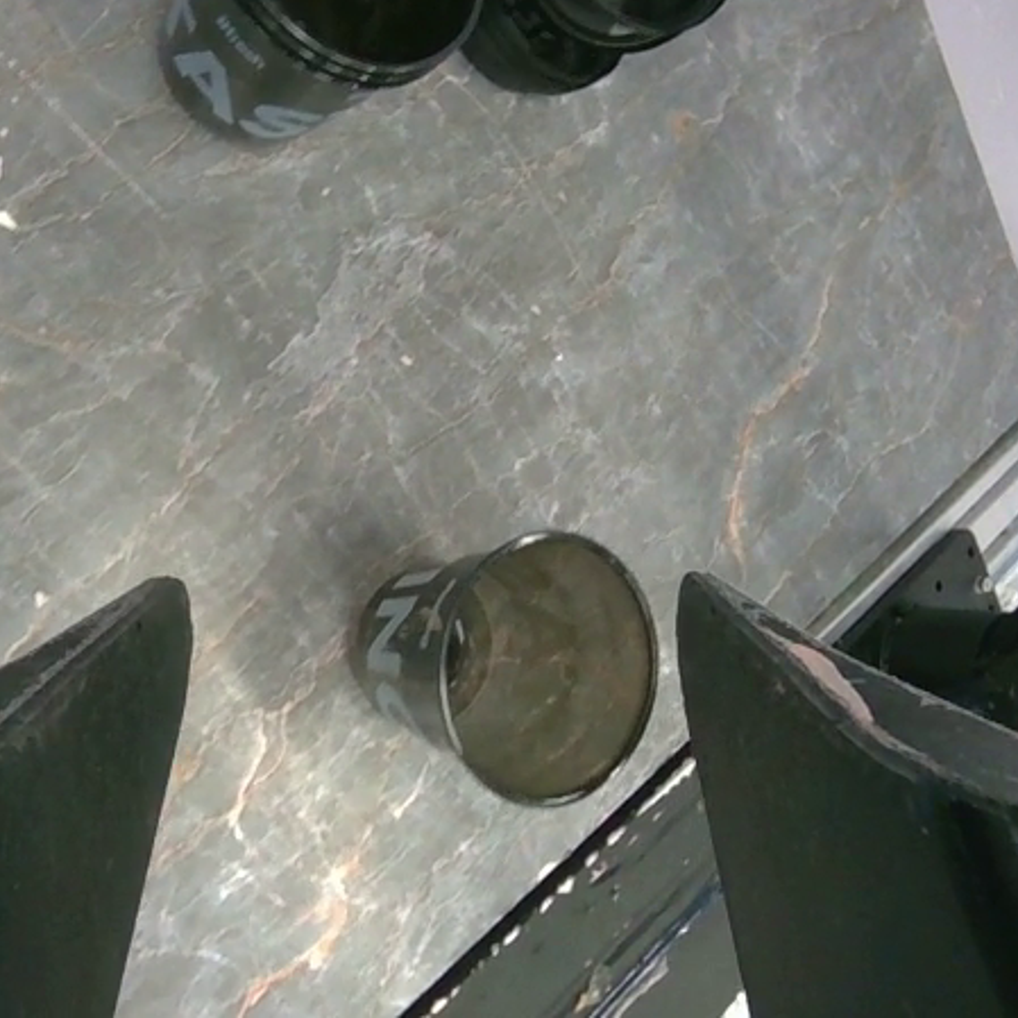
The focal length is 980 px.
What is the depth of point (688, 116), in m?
0.504
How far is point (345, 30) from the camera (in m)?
0.288
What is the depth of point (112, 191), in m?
0.348
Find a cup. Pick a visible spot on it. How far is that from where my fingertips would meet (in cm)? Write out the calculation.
Where the fingertips would meet: at (428, 600), depth ≈ 14.9 cm
Cup: at (515, 710), depth ≈ 33.3 cm
Ahead = object depth − fingertip depth = 33.3 − 14.9 = 18.4 cm
Right of the fingertips ≈ 2.7 cm
Down from the fingertips ≈ 6.1 cm
Straight-line distance = √(ahead² + right² + down²) = √(18.4² + 2.7² + 6.1²) = 19.6 cm
